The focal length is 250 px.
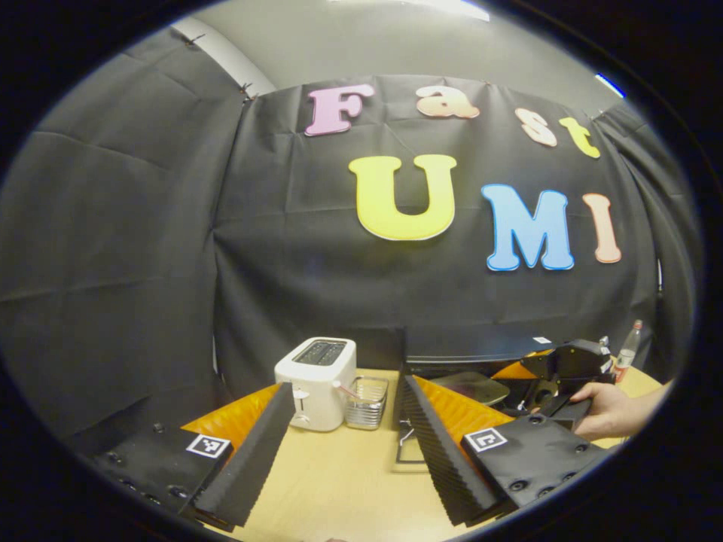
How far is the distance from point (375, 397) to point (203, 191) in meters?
0.887

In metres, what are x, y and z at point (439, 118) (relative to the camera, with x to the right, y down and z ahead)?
(0.333, -0.699, 0.755)

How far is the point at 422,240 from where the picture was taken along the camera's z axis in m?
0.704

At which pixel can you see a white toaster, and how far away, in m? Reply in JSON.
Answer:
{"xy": [317, 379], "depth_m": 0.376}

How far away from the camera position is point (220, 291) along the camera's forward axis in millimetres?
747

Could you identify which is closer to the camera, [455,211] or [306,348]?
[306,348]

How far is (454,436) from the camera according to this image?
0.071m

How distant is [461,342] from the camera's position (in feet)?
1.493

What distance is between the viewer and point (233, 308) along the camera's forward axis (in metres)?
0.746

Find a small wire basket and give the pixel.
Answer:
(367, 402)

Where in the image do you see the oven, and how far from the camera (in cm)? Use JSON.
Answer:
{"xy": [460, 351], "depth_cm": 40.6}

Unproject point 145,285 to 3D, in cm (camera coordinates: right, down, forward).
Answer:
(-59.3, 4.3, 46.7)

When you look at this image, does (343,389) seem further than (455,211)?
No

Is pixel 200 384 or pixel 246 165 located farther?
pixel 246 165

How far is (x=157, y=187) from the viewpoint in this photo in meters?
0.512

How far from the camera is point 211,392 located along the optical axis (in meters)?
0.604

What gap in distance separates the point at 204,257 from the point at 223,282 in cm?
12.2

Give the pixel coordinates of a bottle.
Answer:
(627,351)

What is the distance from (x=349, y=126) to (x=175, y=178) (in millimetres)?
694

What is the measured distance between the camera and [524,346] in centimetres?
38.3

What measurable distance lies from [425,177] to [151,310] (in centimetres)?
96.8
